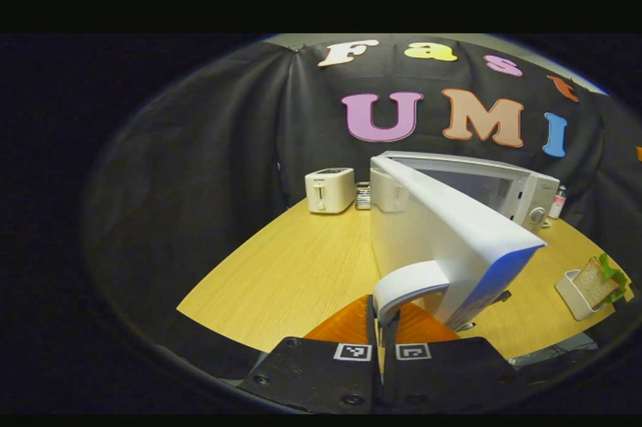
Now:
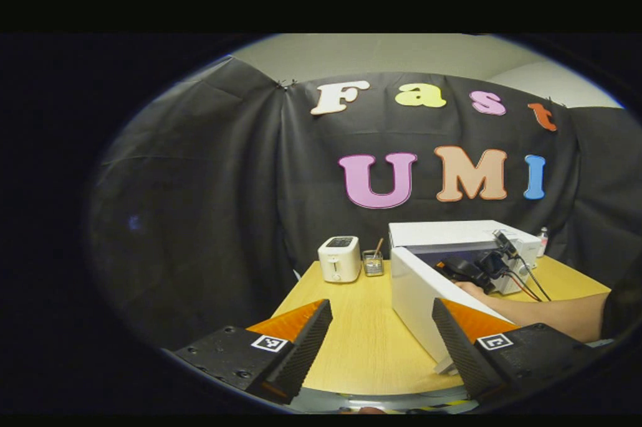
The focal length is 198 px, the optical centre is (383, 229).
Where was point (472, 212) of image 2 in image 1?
[482, 154]
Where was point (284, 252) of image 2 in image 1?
[279, 188]
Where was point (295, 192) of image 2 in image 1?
[295, 128]
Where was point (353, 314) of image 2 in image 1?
[324, 247]
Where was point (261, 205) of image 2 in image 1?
[260, 140]
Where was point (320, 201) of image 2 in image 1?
[318, 135]
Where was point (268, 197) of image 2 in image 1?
[269, 133]
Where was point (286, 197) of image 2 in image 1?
[286, 132]
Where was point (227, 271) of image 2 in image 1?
[216, 202]
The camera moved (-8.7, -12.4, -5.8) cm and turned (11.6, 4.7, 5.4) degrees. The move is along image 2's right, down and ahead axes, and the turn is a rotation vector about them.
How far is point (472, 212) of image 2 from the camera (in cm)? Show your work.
In image 1: (482, 154)
Lens distortion: too large to triangulate
Estimated depth ≈ 82.6 cm
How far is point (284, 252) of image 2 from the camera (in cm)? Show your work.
In image 1: (279, 188)
Lens distortion: too large to triangulate
Estimated depth ≈ 86.3 cm
